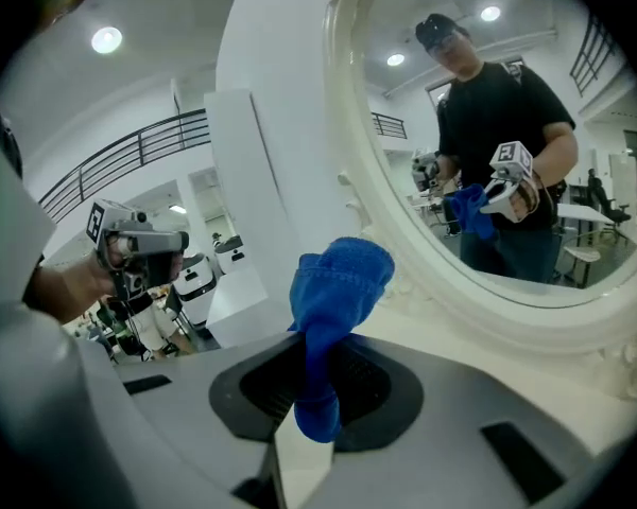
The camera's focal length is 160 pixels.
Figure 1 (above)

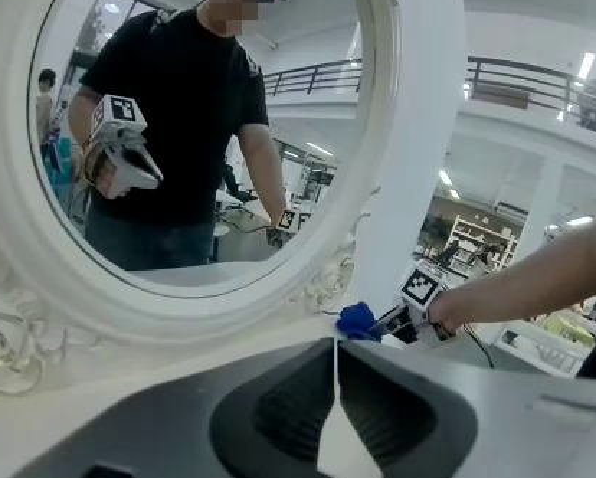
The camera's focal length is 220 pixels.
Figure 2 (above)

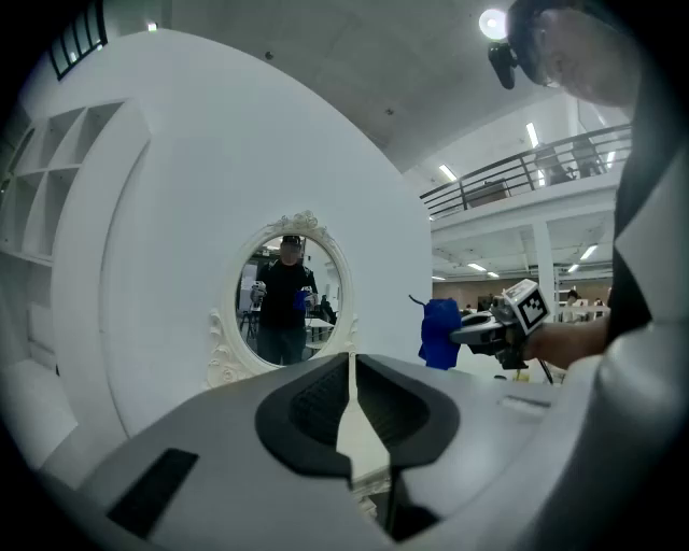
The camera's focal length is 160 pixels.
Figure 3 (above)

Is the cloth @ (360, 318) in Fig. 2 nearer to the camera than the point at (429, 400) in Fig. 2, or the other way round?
the point at (429, 400) in Fig. 2

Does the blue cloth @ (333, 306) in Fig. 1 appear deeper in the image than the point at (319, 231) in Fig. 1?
no

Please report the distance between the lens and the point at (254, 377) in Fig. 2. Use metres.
0.071 m

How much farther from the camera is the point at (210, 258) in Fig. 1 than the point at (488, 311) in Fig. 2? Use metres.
2.101 m

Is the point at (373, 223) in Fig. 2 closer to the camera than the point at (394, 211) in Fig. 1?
no

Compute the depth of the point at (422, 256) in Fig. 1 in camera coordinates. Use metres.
0.229 m

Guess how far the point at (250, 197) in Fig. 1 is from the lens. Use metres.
0.735 m

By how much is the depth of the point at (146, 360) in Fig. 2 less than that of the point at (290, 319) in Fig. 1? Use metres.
0.674 m

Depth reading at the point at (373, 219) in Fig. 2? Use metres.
0.509 m

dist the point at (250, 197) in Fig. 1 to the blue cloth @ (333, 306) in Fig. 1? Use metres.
0.794 m

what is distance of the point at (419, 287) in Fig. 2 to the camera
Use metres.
0.362 m

